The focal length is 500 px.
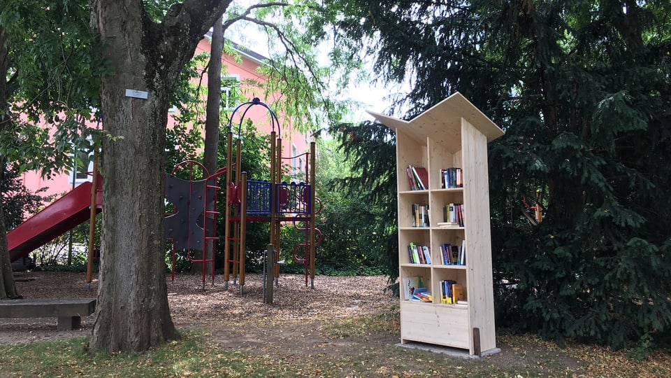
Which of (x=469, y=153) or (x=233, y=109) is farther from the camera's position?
(x=233, y=109)

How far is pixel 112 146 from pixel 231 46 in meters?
10.7

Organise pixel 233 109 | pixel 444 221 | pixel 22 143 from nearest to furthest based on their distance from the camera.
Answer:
pixel 22 143 < pixel 444 221 < pixel 233 109

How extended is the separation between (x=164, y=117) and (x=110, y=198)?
3.34 feet

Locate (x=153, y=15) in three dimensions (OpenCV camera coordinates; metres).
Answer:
(-3.89, -3.71, 10.68)

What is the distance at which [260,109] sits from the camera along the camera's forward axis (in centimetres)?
2117

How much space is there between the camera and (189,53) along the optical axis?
18.7ft

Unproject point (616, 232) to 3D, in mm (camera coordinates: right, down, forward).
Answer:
(3074, 471, 5480)

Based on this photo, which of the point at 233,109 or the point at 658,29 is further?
the point at 233,109

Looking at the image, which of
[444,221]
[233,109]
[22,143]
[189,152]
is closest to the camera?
[22,143]

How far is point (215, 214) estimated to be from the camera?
11133 millimetres

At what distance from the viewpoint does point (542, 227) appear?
585 centimetres

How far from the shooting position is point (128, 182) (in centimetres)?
507

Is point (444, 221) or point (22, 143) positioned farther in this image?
point (444, 221)

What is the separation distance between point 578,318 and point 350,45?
15.8ft

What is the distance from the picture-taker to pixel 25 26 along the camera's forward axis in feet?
19.2

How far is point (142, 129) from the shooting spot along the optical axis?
203 inches

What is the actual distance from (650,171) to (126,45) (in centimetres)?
582

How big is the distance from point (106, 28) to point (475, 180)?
13.6 feet

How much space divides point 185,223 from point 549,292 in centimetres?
706

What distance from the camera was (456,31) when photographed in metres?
6.59

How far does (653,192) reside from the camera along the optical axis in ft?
17.8

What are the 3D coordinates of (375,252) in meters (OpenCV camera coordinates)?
(0.58, 0.91, 7.21)
